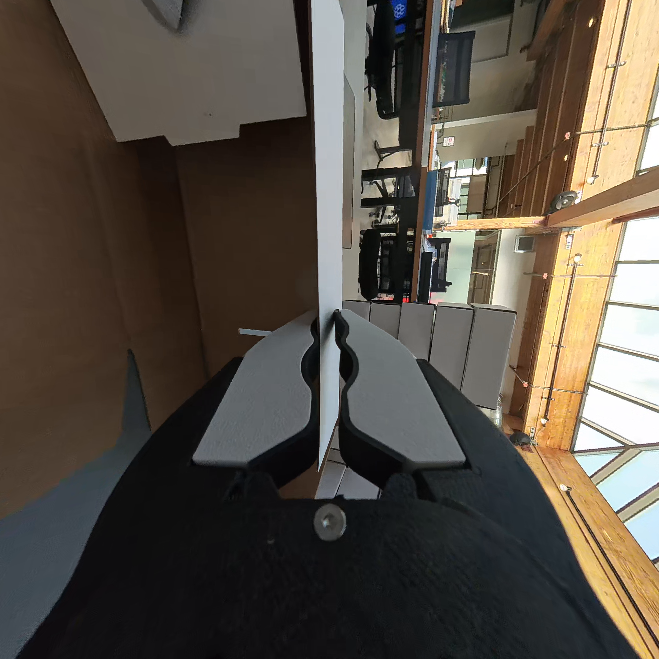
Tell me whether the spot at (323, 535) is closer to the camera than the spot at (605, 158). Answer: Yep.
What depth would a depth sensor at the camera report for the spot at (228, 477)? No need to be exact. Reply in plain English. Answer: Approximately 6 cm.
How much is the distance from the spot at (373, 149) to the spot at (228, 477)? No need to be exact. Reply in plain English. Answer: About 448 cm, straight-line.
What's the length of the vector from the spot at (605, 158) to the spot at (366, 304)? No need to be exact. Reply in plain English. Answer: Roughly 716 cm in a straight line.
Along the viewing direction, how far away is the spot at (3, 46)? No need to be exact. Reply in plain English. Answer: That's 10 cm.
